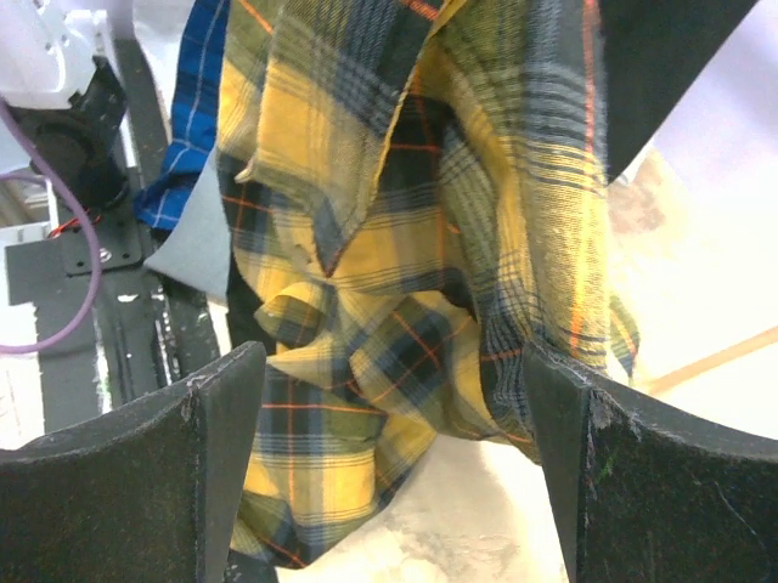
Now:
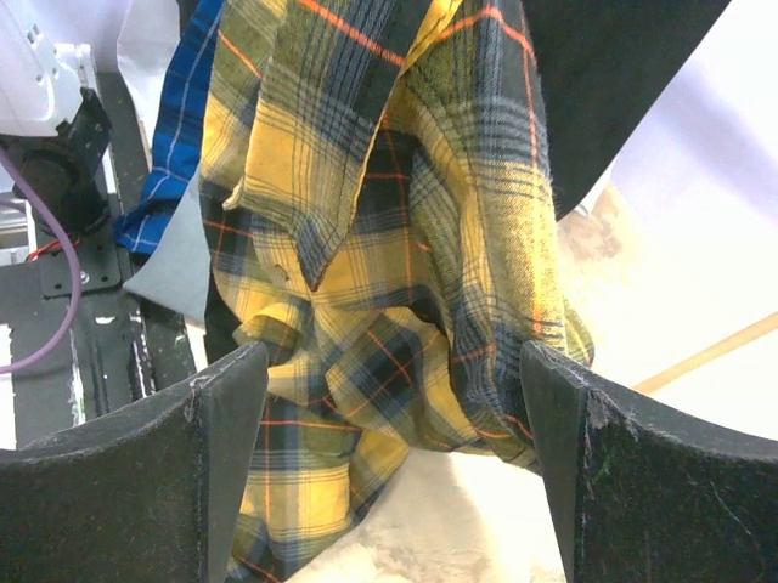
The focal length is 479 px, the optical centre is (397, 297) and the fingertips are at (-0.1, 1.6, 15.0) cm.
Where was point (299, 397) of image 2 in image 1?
[323, 381]
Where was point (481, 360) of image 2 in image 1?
[517, 361]
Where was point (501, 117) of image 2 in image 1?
[553, 89]
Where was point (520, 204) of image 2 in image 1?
[568, 197]
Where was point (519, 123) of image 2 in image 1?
[574, 97]
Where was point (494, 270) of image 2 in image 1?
[535, 267]
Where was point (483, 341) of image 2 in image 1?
[520, 341]
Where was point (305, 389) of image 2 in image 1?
[329, 372]
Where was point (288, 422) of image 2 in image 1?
[312, 405]
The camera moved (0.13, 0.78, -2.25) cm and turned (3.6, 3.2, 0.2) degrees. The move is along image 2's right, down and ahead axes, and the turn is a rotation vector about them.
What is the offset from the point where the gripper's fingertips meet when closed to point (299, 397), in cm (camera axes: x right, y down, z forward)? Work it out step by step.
In image 1: (323, 381)
Lens distortion: small
With the camera's turn undone = (323, 381) rotated by (-3.6, -3.2, -0.2) degrees = (295, 414)
Disparity in y = 414 - 397 = 17 px
Pixels from centre = 414 - 297 = 117 px
Depth = (focal length * move down - pixels from centre * move ahead) / disparity = (479 * 0.78 - 117 * (-2.25)) / 17 = (373.62 - (-263.25)) / 17 = 636.87 / 17 = 37.5 cm
Right of the camera = (x - centre x) * depth / focal length = (299 - 397) * 37.5 / 479 = -7.7 cm
Down from the camera = (y - centre y) * depth / focal length = (397 - 297) * 37.5 / 479 = 7.8 cm
Offset = (right, down, depth) - fingertips = (-7.7, 7.8, 37.5) - (-0.1, 1.6, 15.0) = (-7.6, 6.2, 22.5) cm
Between the fingers? no
